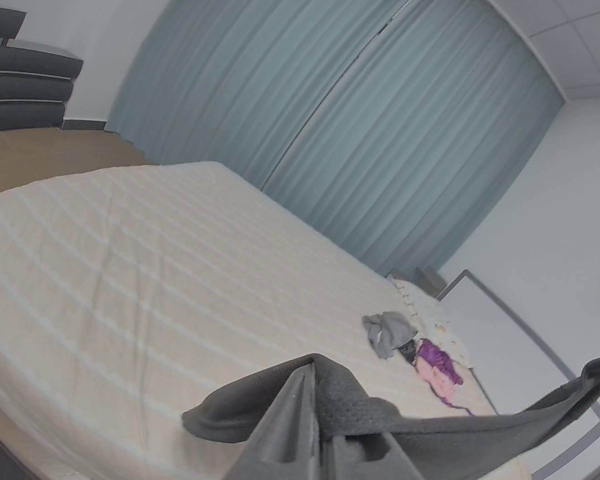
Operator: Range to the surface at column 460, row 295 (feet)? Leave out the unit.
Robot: 4.9
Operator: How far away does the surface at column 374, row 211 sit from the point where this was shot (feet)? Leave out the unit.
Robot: 6.0
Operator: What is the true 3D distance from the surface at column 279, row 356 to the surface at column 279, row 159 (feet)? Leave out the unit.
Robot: 5.0
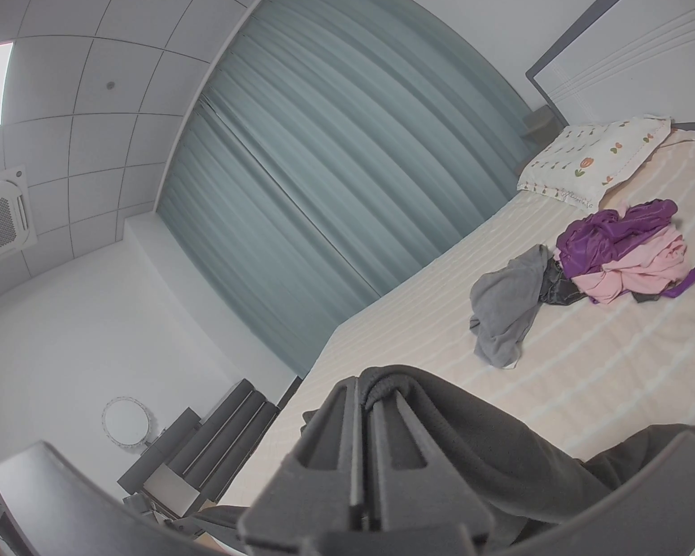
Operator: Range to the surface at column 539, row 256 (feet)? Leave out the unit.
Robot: 1.5
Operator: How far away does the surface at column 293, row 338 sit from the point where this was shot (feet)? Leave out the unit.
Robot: 8.1
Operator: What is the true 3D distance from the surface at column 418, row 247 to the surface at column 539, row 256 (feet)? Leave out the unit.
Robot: 3.9
